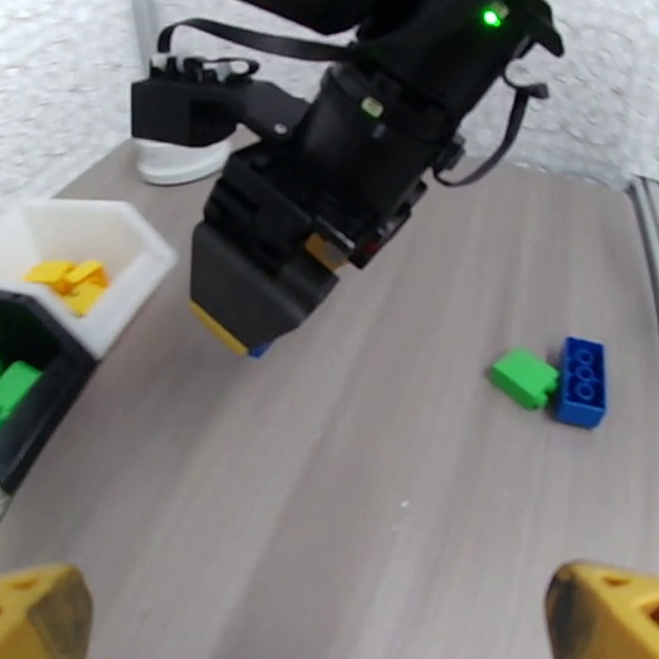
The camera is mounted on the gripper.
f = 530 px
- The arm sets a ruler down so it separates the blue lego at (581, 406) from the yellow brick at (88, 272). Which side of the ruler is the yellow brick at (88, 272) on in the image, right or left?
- Left
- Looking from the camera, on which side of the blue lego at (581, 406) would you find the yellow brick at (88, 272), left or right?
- Left
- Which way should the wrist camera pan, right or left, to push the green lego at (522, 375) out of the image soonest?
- Left
